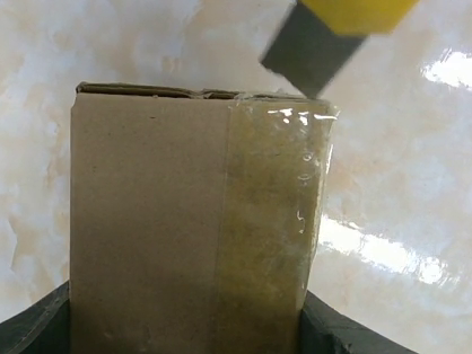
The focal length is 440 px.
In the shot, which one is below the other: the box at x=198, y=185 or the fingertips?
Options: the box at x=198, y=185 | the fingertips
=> the fingertips
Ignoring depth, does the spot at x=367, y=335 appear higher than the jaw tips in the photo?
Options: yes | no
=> no
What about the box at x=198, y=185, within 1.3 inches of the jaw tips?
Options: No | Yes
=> No
